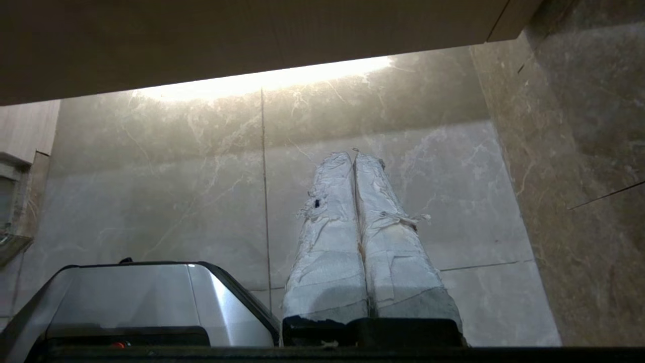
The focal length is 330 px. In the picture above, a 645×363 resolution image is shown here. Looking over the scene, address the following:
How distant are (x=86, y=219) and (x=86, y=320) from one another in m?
0.393

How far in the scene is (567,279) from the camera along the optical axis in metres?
0.580

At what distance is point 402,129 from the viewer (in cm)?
76.9

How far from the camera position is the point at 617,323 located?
0.489 metres

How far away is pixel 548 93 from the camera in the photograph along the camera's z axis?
22.04 inches

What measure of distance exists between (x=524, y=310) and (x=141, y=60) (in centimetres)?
84.9

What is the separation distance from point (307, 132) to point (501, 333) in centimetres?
58.4

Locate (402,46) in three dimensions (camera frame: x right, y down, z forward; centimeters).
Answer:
(14.0, -25.0, 58.9)

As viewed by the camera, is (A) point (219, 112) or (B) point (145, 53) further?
(A) point (219, 112)

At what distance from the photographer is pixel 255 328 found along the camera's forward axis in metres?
0.454

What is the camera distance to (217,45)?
536 mm

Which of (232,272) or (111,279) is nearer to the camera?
(111,279)

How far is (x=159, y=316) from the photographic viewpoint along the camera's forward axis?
0.443 m

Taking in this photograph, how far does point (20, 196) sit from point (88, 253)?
21.4 cm

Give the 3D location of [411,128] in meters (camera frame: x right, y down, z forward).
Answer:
(0.206, -0.129, 0.769)

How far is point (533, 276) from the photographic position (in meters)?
0.647

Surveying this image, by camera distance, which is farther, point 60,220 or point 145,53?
point 60,220

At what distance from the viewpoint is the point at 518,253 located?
66.0 centimetres

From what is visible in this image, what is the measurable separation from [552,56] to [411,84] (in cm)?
32.0

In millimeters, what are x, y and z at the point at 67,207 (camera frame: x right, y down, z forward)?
(-617, 58, 761)

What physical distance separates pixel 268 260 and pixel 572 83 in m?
0.631
